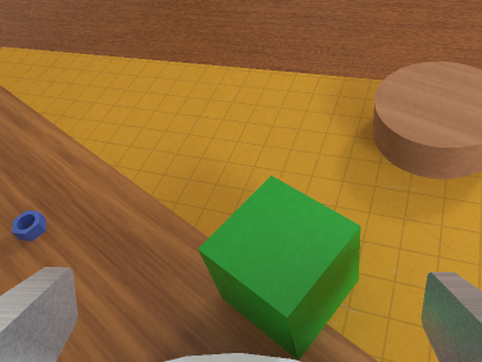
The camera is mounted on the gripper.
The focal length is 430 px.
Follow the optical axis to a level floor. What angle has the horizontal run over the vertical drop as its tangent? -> 41 deg
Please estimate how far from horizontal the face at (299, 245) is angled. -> 0 deg
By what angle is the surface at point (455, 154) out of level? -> 89 deg
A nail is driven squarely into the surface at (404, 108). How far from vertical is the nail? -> 0 deg
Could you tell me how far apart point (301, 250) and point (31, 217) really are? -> 14.6 centimetres
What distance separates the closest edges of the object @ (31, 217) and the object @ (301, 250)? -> 9.9 centimetres
